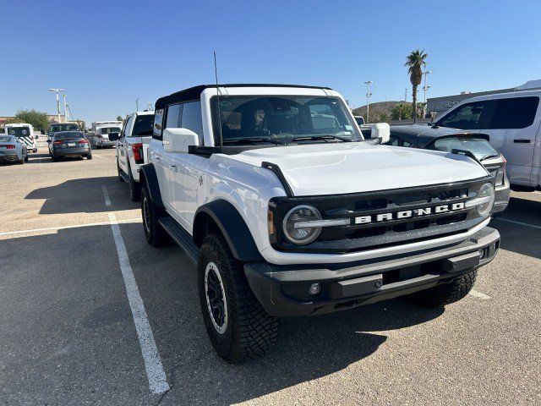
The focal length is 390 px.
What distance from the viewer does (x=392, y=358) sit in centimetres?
283

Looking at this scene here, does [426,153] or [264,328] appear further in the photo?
[426,153]

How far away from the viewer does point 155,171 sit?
5180 mm

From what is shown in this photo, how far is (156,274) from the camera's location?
4.53 metres

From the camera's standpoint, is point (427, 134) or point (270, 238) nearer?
point (270, 238)

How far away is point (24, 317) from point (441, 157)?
389 cm

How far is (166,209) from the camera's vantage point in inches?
193

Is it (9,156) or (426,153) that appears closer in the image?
(426,153)

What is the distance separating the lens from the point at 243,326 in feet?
8.23

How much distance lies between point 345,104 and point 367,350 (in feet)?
8.53

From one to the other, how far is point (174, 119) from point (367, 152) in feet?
8.22

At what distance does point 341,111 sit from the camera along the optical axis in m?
4.21

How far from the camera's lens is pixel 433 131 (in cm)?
605

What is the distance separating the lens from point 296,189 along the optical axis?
2240 mm

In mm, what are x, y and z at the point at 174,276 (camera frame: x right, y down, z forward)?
(-1093, 833, 4445)

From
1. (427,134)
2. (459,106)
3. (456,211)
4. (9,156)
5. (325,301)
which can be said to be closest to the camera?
(325,301)

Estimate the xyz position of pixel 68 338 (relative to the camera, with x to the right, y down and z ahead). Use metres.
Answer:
(-1.65, 1.11, 3.20)

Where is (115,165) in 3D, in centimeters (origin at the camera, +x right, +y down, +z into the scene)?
(-689, -167, 1733)

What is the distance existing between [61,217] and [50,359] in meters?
5.21

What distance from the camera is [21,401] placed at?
2.48 metres

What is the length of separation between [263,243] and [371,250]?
2.14 feet

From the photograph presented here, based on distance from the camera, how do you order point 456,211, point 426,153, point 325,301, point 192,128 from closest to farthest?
1. point 325,301
2. point 456,211
3. point 426,153
4. point 192,128

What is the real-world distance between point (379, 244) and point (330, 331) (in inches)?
46.5
